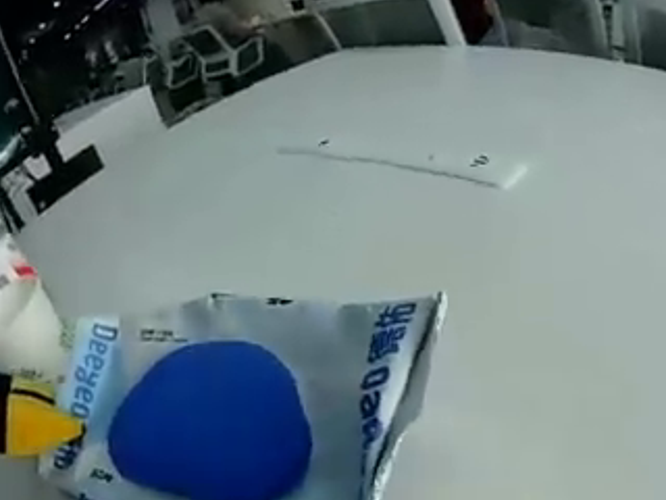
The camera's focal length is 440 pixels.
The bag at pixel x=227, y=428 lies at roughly 0.19 m from the camera.
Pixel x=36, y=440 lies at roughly 0.18 m from the camera.
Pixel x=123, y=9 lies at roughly 4.28 m from the camera.
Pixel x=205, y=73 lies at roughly 3.87 m from the camera.
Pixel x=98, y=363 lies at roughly 0.24 m from the camera.
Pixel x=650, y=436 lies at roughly 0.16 m from the camera.
